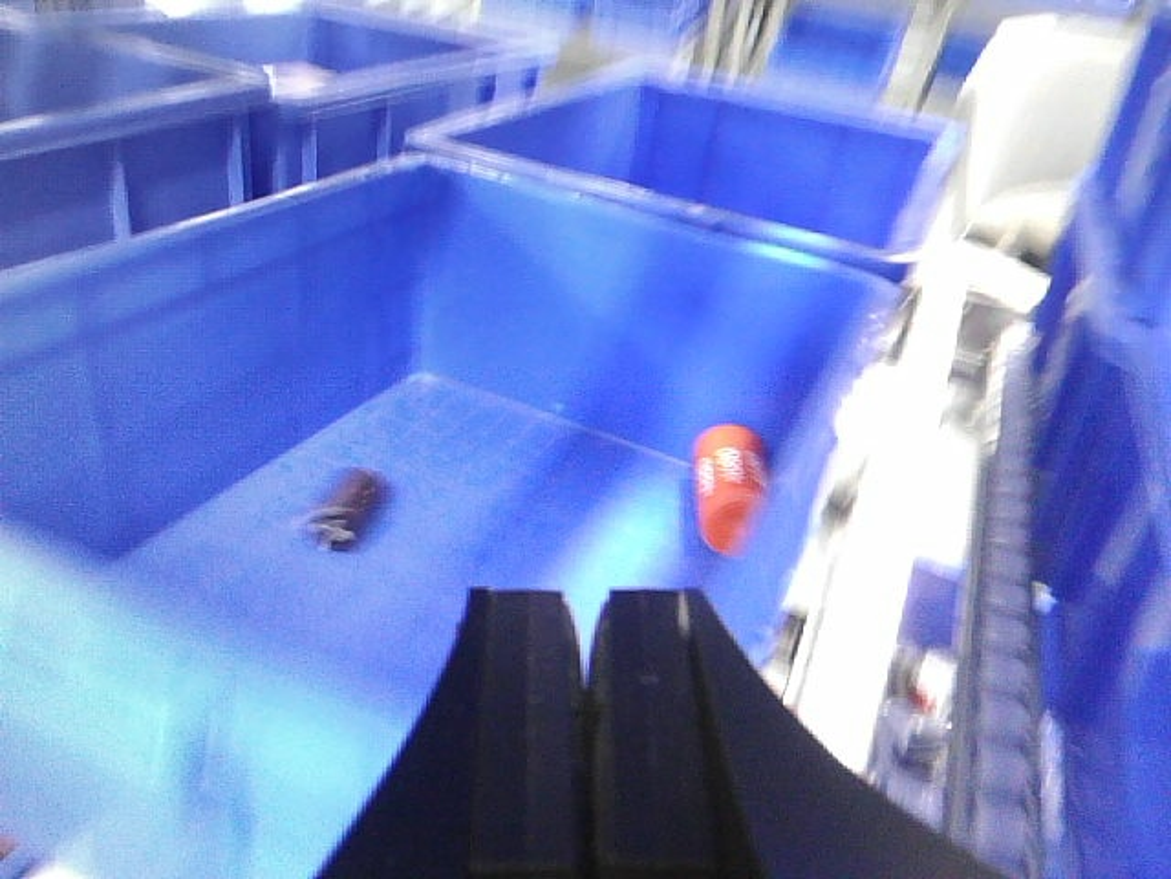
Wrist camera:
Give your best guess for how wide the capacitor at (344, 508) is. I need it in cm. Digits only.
2.5

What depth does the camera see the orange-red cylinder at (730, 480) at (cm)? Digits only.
52.3

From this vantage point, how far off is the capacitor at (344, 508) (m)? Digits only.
0.497

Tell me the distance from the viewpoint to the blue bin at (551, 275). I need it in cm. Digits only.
59.0

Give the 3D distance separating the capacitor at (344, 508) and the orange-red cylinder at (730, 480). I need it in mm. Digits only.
218

